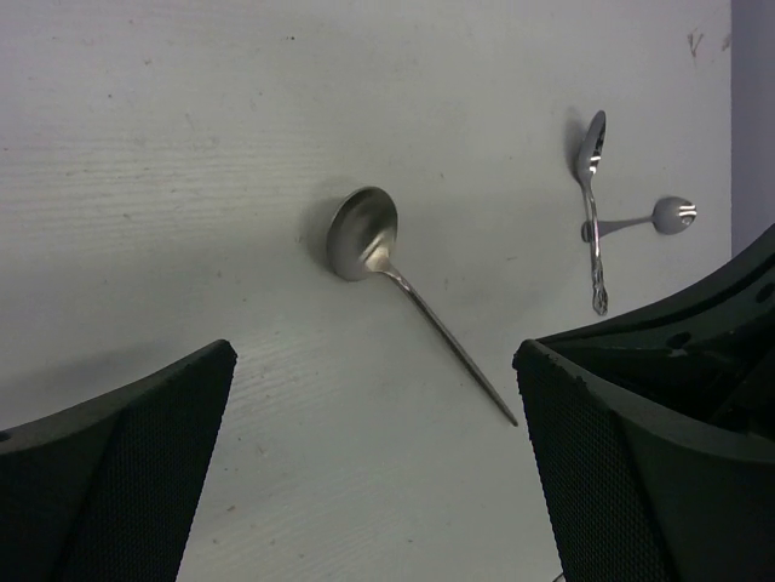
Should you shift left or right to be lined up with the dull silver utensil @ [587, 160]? Right
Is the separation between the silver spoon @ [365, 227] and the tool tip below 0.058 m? No
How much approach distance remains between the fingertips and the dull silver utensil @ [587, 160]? 0.228 m
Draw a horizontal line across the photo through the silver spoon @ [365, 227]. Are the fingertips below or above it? Below
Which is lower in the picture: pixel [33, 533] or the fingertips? Pixel [33, 533]
